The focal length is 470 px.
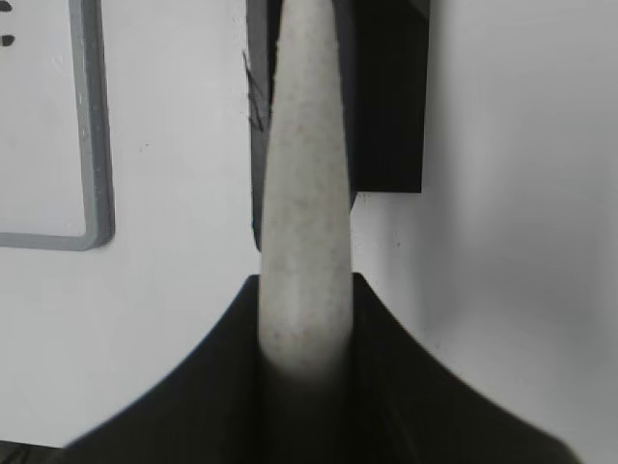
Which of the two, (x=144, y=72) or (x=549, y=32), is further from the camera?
(x=144, y=72)

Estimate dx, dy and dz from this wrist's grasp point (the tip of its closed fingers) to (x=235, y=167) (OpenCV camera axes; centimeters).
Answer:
(-3.7, -4.9, 11.8)

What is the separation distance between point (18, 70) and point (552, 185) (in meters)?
0.265

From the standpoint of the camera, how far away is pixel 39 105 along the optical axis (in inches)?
9.51

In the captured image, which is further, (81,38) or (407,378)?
(81,38)

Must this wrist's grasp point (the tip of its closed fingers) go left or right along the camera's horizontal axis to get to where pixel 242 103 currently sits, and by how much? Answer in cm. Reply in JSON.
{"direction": "left", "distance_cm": 3.2}

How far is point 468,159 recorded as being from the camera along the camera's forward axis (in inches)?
8.76

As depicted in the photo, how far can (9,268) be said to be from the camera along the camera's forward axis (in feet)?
0.881

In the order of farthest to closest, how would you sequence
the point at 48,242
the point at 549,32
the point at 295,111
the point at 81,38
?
the point at 48,242 → the point at 81,38 → the point at 549,32 → the point at 295,111

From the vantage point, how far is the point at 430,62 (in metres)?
0.217

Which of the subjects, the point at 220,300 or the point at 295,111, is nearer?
the point at 295,111

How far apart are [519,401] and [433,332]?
56 millimetres

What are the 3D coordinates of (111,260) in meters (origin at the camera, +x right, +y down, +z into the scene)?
(-0.108, 0.026, 0.259)

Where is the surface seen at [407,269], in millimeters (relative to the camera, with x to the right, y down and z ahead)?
(48, 28, 237)

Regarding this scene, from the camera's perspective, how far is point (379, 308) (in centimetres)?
9.8

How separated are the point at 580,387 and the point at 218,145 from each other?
0.216 meters

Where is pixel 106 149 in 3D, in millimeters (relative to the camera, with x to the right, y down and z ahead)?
(-106, -33, 246)

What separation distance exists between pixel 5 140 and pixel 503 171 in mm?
251

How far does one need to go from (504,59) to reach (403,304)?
124 millimetres

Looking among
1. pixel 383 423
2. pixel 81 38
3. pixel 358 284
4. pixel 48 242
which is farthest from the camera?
pixel 48 242

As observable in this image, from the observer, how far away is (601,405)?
23.7 centimetres

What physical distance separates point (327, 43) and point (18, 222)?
234 mm

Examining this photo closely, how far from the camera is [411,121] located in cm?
21.9

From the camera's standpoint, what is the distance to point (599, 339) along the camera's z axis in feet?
0.756

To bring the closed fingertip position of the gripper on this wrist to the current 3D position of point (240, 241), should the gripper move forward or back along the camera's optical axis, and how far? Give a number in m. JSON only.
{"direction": "forward", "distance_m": 0.126}

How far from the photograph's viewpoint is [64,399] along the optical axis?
0.924ft

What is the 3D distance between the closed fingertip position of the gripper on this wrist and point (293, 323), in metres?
0.036
